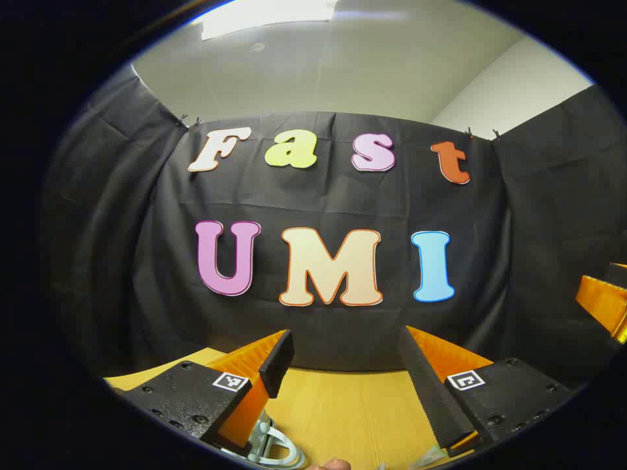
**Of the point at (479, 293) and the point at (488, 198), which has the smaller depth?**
point at (479, 293)

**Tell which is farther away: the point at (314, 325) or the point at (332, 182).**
point at (332, 182)

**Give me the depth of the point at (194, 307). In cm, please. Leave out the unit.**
71.7

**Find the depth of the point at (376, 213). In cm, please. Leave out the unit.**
71.5

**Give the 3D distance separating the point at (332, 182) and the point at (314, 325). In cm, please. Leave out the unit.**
58.5

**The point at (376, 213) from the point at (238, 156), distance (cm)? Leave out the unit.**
63.9

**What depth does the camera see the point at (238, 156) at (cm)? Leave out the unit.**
80.7

